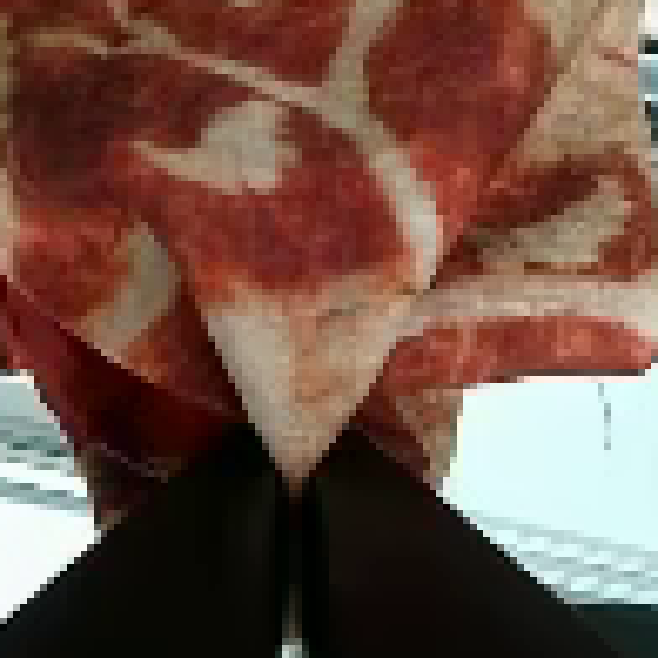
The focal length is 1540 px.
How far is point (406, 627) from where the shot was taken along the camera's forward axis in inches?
4.44

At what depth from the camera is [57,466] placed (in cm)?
44.5

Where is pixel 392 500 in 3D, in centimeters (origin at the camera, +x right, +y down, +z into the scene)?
(0.6, 1.5, 13.4)

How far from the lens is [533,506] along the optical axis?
45.9cm

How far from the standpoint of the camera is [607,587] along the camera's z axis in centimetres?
47.3

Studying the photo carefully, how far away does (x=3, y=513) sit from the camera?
453 millimetres

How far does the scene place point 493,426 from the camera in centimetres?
44.4

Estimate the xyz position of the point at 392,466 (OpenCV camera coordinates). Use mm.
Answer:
(6, 13, 145)

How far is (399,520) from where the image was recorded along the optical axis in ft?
0.430

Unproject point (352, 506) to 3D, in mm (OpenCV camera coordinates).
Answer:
(2, 15, 134)

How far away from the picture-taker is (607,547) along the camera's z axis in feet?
1.532

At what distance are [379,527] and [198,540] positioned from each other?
1.5 cm

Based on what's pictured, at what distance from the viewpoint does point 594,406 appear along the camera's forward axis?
442mm
